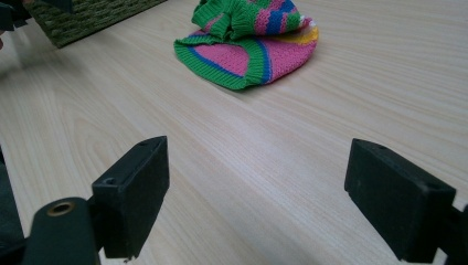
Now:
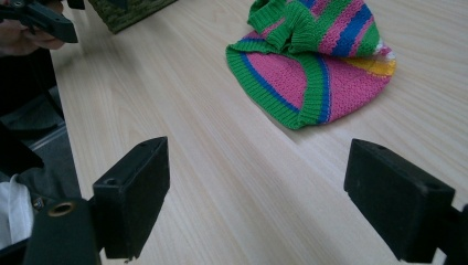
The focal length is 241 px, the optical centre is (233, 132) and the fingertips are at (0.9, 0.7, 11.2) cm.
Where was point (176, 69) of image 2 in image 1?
[125, 66]
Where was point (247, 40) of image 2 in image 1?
[193, 36]
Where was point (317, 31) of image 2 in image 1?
[251, 11]
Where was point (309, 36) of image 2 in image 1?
[245, 17]
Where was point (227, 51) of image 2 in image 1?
[175, 45]
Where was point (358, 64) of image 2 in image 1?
[290, 40]
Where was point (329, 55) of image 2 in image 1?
[265, 35]
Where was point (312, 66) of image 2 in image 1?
[253, 46]
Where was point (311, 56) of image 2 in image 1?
[251, 40]
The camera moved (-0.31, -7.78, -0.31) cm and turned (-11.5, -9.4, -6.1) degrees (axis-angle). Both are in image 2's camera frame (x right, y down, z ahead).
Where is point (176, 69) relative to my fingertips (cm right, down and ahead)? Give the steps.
In image 1: (125, 66)
Lens distortion: small
Without the rotation = (125, 66) rotated by (11.5, 9.4, 6.1) degrees = (173, 6)
Disparity in y = 6 − 69 = -63 px
Pixels from centre = 6 − 132 = -126 px
Depth = (focal length × move down − pixels from centre × move ahead) ÷ disparity = (241 × (-7.78) − (-126) × (-0.31)) ÷ (-63) = (-1874.98 − 39.06) ÷ (-63) = -1914.04 ÷ (-63) = 30.4 cm
Right of the camera ≈ -7.3 cm
Down from the camera ≈ -8.0 cm
Offset = (right, down, depth) − fingertips = (-7.3, -8.0, 30.4) − (0.9, 0.7, 11.2) = (-8.2, -8.7, 19.2) cm
Is that point where the fingertips would close? no
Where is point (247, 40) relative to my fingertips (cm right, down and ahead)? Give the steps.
In image 1: (193, 36)
Lens distortion: small
Without the rotation = (193, 36) rotated by (11.5, 9.4, 6.1) degrees = (245, -26)
Disparity in y = -26 − 40 = -66 px
Pixels from centre = -26 − 132 = -158 px
Depth = (focal length × move down − pixels from centre × move ahead) ÷ disparity = (241 × (-7.78) − (-158) × (-0.31)) ÷ (-66) = (-1874.98 − 48.98) ÷ (-66) = -1923.96 ÷ (-66) = 29.2 cm
Right of the camera = (x − centre x) × depth ÷ focal length = (247 − 233) × 29.2 ÷ 241 = 1.7 cm
Down from the camera = (y − centre y) × depth ÷ focal length = (40 − 132) × 29.2 ÷ 241 = -11.1 cm
Offset = (right, down, depth) − fingertips = (1.7, -11.1, 29.2) − (0.9, 0.7, 11.2) = (0.8, -11.8, 18.0) cm
Is that point where the fingertips would close? no
